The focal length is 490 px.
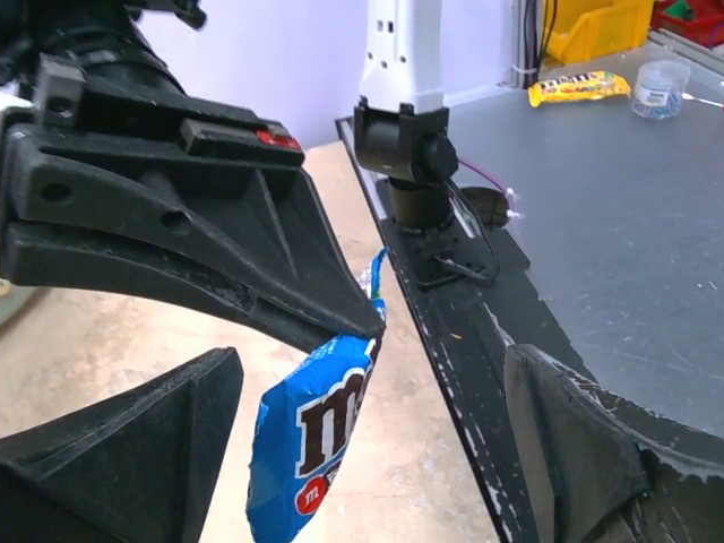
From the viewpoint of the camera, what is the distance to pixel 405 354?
1.401ft

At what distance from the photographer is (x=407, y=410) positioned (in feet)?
1.269

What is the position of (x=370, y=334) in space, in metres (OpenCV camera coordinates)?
(0.004, 0.023, 0.179)

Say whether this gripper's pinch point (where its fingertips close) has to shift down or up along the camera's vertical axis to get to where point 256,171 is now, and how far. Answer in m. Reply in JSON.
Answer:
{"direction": "up", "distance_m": 0.065}

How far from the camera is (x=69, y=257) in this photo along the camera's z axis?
0.530 feet

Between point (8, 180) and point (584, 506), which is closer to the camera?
point (584, 506)

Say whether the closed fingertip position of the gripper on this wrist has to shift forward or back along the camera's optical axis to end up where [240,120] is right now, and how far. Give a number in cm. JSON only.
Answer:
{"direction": "forward", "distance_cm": 4.4}

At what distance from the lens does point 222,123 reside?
0.618ft

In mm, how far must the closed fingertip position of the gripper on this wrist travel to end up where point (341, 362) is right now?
16

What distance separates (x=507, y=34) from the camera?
704mm

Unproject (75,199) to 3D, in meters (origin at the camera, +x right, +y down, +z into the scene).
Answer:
(-0.085, -0.021, 0.150)

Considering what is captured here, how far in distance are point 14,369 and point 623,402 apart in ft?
1.883

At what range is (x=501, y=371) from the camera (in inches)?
15.30

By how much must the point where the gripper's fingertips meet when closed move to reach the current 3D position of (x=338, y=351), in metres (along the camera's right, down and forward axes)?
(-0.011, 0.001, 0.018)

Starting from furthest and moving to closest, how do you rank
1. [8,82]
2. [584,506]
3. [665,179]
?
1. [665,179]
2. [8,82]
3. [584,506]

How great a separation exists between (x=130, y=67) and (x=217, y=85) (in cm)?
52.3

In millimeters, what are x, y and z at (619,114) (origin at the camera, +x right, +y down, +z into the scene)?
(351, -213, 634)

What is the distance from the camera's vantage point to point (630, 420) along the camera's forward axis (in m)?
0.083

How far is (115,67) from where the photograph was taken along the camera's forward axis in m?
0.193

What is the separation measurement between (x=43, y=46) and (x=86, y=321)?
403mm

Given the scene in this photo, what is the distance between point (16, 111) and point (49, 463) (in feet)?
0.409

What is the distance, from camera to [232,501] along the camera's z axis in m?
0.361

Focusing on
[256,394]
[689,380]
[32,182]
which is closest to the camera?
[32,182]

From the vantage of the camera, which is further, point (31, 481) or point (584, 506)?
point (584, 506)

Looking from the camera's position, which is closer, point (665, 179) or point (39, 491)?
point (39, 491)

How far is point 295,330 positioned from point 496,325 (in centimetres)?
28.0

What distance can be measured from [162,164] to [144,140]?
0.011m
